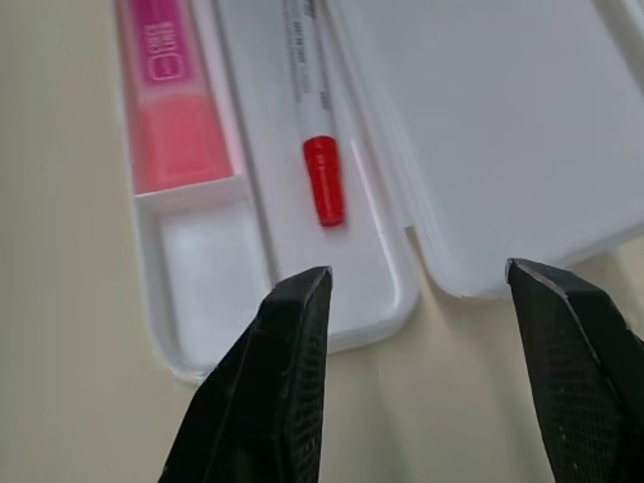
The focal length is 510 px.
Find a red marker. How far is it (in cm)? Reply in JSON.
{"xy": [308, 72], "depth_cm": 20.1}
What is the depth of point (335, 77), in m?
0.21
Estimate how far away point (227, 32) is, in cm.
21.3
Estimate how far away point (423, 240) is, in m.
0.18
